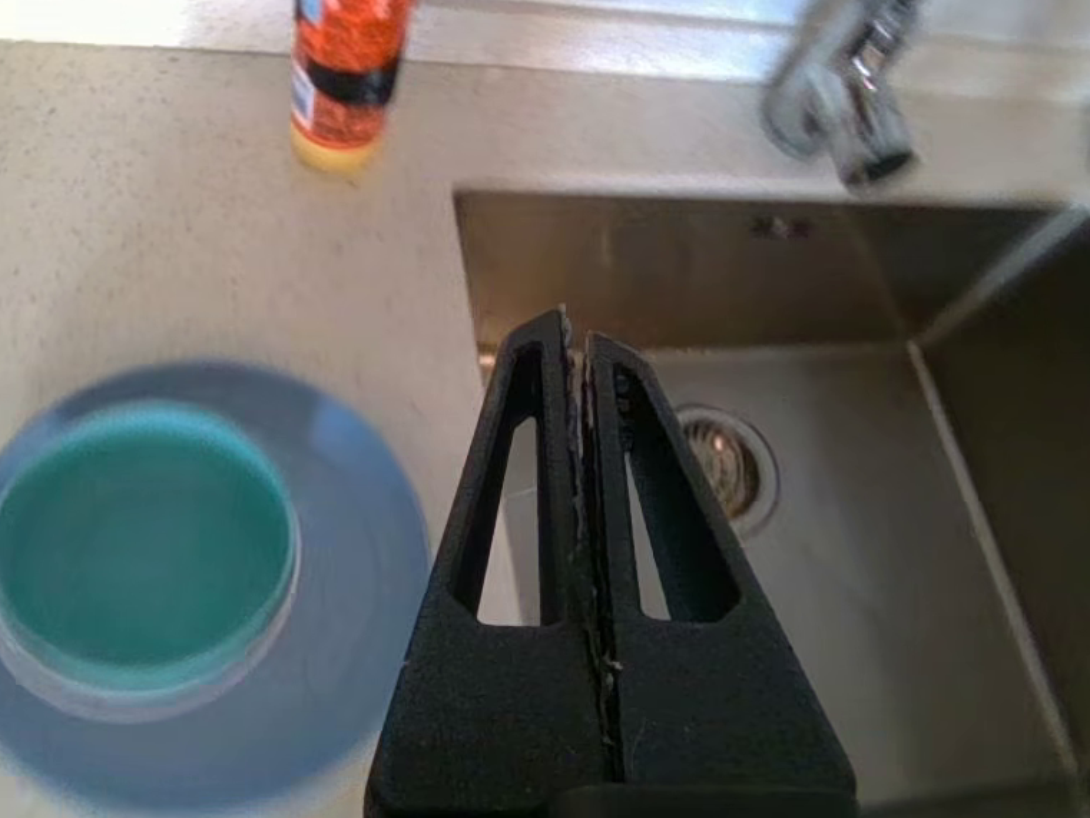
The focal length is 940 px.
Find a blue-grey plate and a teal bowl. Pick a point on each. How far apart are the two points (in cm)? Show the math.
Blue-grey plate: pixel (222, 757), depth ~ 38.8 cm
Teal bowl: pixel (139, 566), depth ~ 38.3 cm
Offset across the image ~ 8.7 cm
Depth offset = 38.8 - 38.3 = 0.5 cm
Total distance = sqrt(offset across the image**2 + depth offset**2) = sqrt(8.7**2 + 0.5**2) = 8.7 cm
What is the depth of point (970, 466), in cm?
83.3
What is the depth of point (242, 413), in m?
0.461
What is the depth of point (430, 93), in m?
0.609
